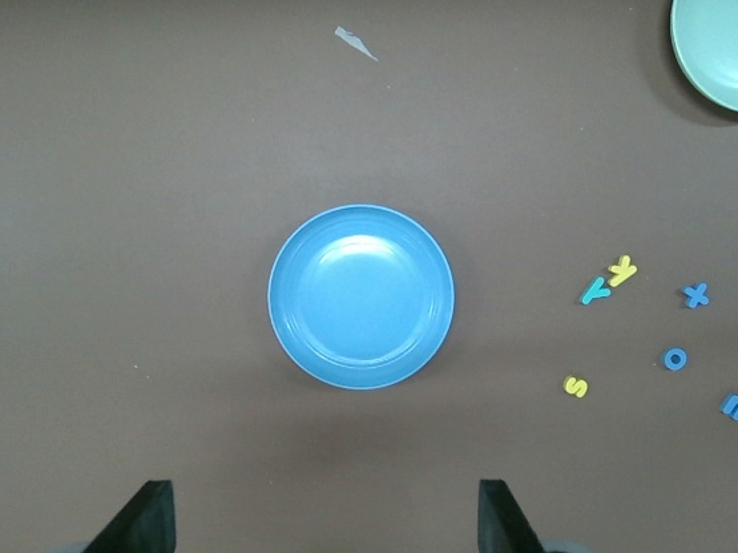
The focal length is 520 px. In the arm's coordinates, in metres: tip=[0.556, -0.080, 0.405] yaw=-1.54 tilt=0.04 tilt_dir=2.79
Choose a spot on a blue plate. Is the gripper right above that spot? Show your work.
Blue plate: at (361, 287)
Going straight down, the gripper lands at: (356, 308)
Error right in the picture ≈ 0.005 m
Error up in the picture ≈ 0.023 m
Picture right, in the arm's axes = (cos(yaw), sin(yaw)) = (cos(-1.54), sin(-1.54)) = (0.031, -1.000)
Picture up, in the arm's axes = (-sin(yaw), cos(yaw)) = (1.000, 0.031)
Move = error right · picture right + error up · picture up = 0.005 · (0.031, -1.000) + 0.023 · (1.000, 0.031) = (0.023, -0.004) m
Goal = tip + move = (0.556, -0.080) + (0.023, -0.004) = (0.579, -0.084) m
Length of the move = √(0.023² + (-0.004)²) = 0.023 m
Lined up (within 0.02 m)? 0.023 ≥ 0.02, so no
